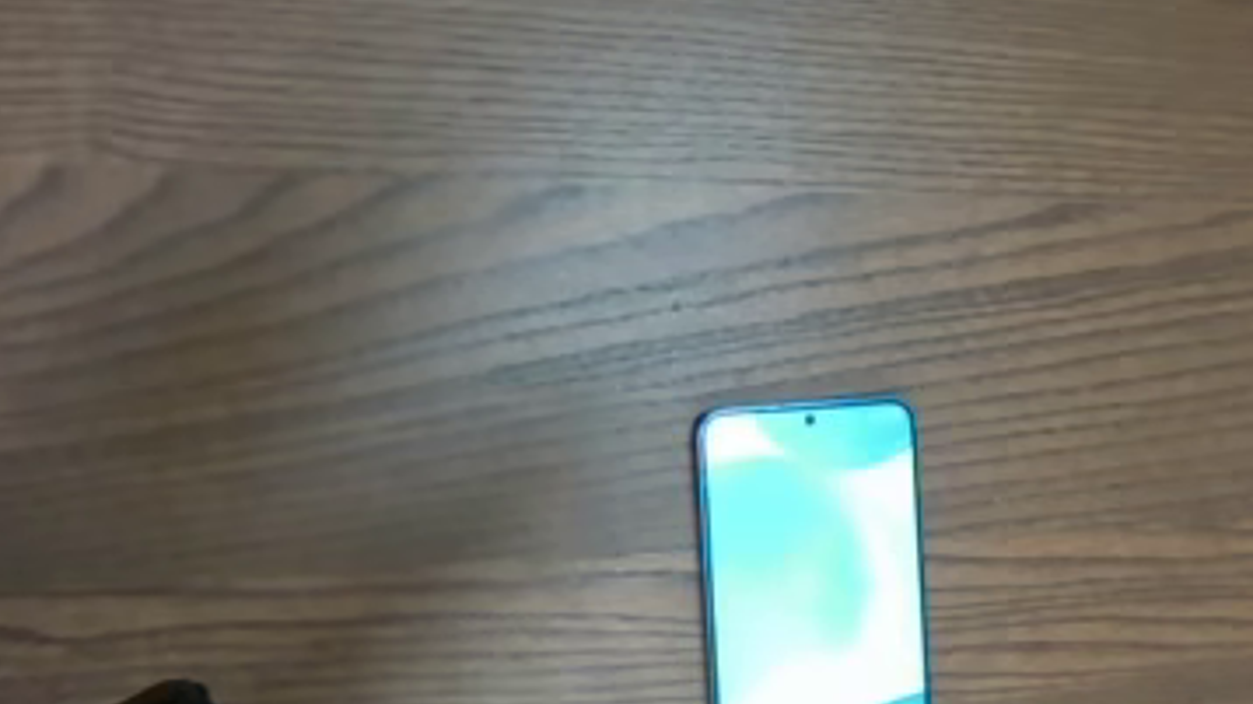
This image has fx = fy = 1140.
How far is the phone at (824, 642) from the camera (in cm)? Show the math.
Real size ~ 7.5 cm
Opposite edges: (707, 649), (927, 636)
Size in pixels = sqrt((927 - 707)**2 + (649 - 636)**2) = 220 px
Distance from the camera = focal length * real size / size in pixels = 1140 * 7.5 / 220 = 38.9 cm
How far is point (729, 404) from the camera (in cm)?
37.7
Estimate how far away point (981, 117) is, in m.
0.406
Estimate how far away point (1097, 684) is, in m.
0.417
